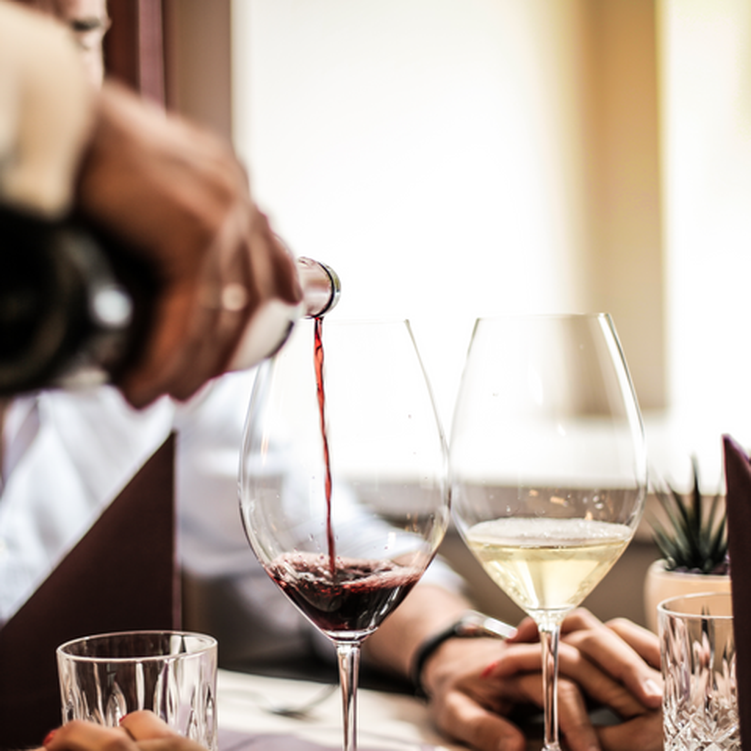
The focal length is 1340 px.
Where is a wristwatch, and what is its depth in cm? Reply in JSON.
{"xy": [457, 631], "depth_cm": 98.0}
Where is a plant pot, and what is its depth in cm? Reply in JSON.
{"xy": [676, 587], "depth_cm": 95.7}
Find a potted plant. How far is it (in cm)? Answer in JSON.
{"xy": [687, 548], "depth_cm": 98.9}
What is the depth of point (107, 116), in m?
0.511
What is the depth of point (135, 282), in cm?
51.9
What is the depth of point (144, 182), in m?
0.511
